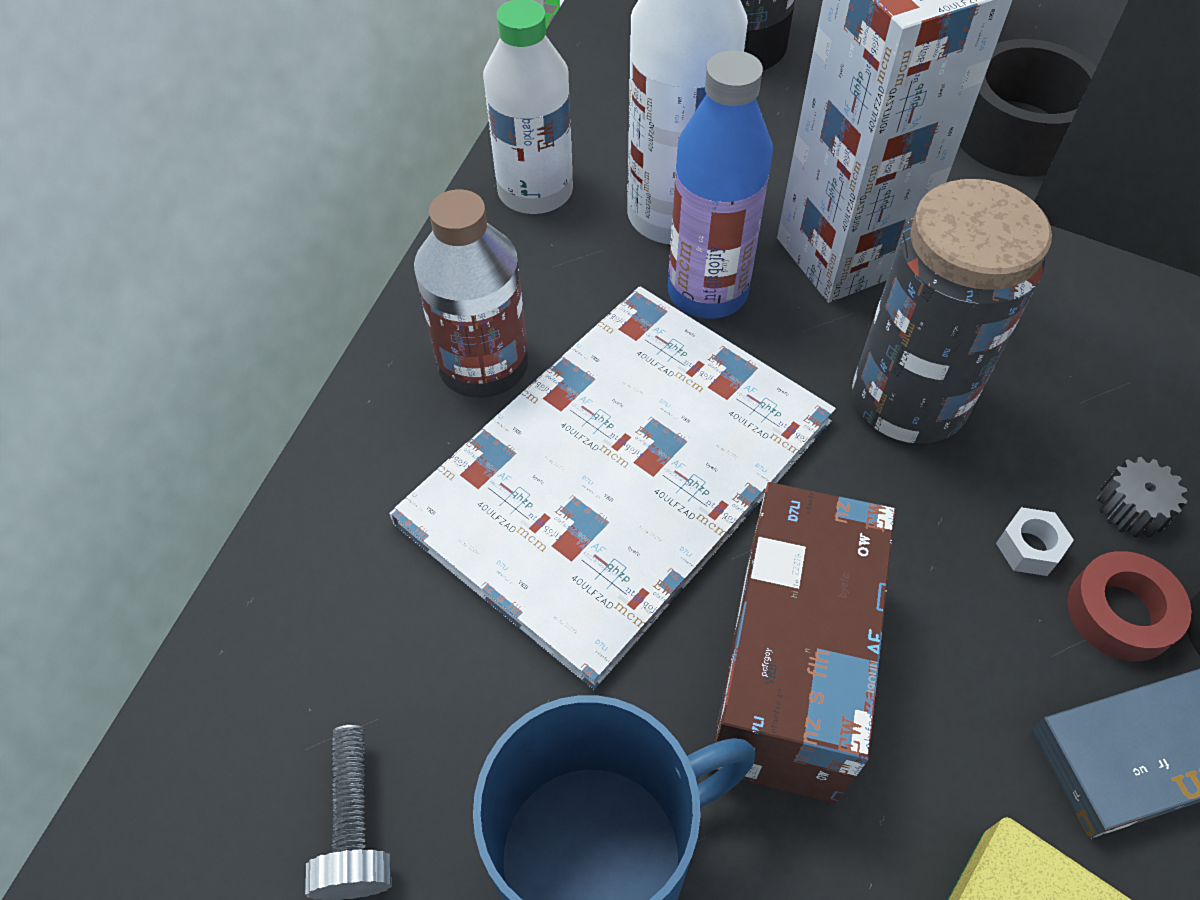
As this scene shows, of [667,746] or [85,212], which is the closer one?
[667,746]

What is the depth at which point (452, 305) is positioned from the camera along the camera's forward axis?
0.564 m

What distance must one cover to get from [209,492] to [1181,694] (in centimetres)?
73.8

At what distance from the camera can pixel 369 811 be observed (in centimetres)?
49.9

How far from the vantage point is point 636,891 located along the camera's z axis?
18.66 inches

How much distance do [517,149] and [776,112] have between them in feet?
0.753

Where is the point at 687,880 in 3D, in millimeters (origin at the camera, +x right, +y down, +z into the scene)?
(42, 206, 480)

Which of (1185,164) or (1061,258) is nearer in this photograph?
(1185,164)

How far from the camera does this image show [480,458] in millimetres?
595

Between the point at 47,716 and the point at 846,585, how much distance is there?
61.0 cm

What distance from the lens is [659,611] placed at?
0.555 meters

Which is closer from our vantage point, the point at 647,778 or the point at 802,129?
the point at 647,778

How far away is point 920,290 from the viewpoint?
20.28 inches

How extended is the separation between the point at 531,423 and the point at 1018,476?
0.294m

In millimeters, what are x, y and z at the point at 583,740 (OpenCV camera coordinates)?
(-8, 134, 464)

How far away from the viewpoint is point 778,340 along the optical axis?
26.00 inches

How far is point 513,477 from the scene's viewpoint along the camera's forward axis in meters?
0.588
